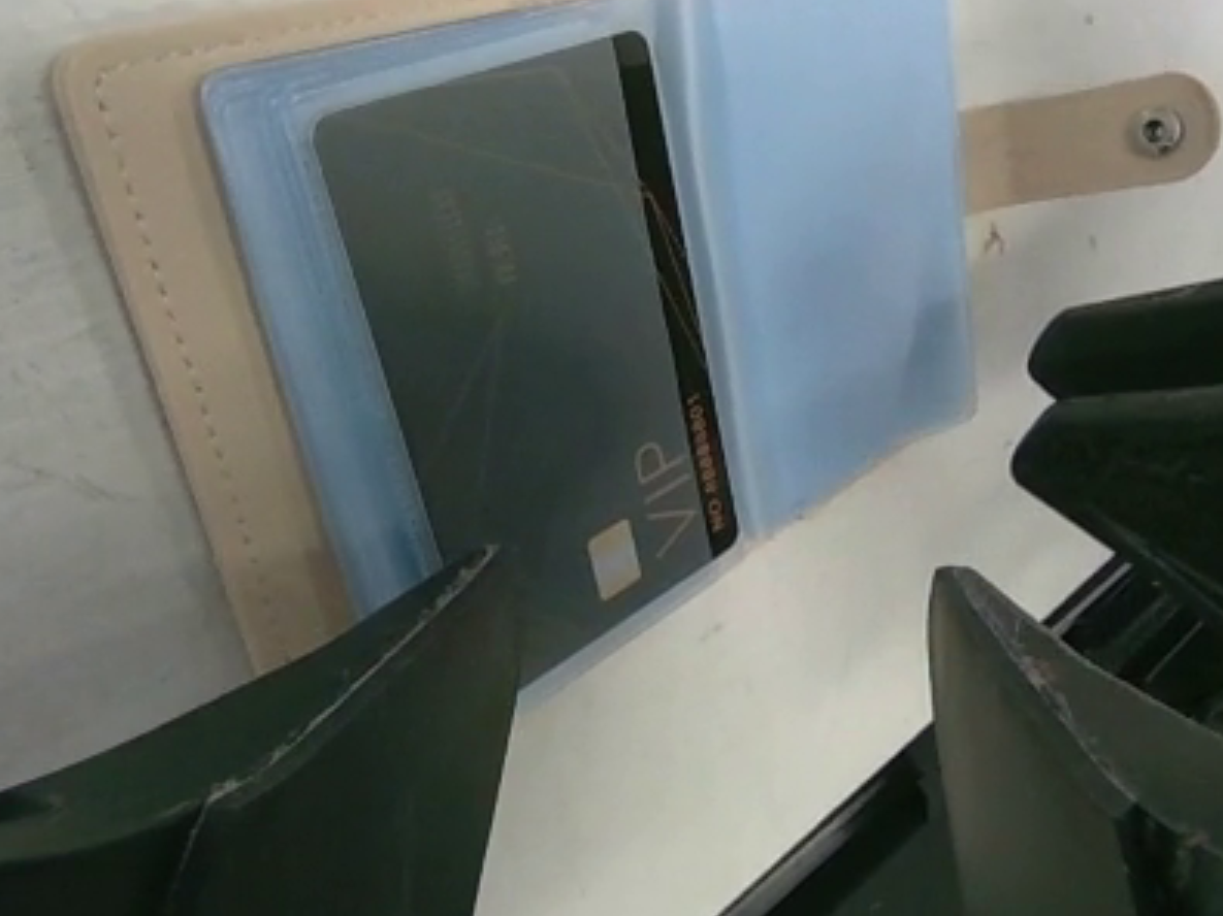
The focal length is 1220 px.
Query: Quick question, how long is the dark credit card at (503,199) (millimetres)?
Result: 85
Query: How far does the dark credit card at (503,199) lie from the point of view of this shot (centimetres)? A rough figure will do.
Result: 16
